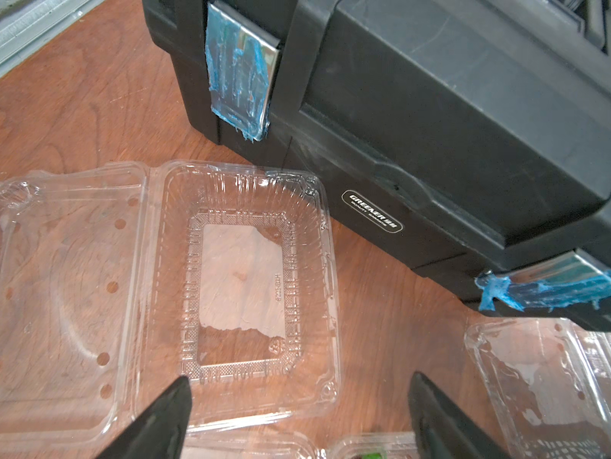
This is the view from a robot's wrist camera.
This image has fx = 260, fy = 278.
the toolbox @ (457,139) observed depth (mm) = 139
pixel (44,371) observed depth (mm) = 179
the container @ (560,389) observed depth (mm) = 281
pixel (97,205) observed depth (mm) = 221
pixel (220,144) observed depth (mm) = 267
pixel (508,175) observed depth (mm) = 143
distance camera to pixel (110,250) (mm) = 212
